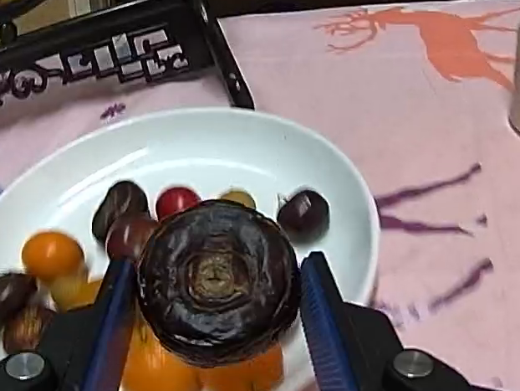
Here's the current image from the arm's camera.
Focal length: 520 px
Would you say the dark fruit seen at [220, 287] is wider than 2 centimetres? Yes.
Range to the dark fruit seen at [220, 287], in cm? It's roughly 11.7 centimetres from the lens.
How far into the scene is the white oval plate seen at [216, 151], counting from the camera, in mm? 370 millimetres, roughly.
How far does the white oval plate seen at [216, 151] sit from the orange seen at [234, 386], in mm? That's roughly 193 millimetres.
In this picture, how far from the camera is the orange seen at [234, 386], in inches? The depth is 8.0 inches.
